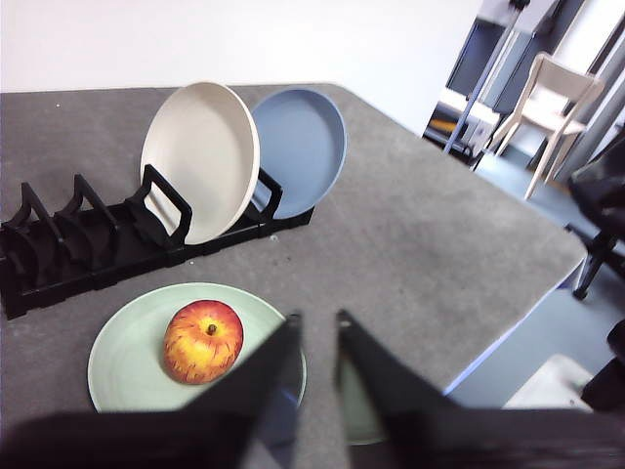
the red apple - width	6.9cm
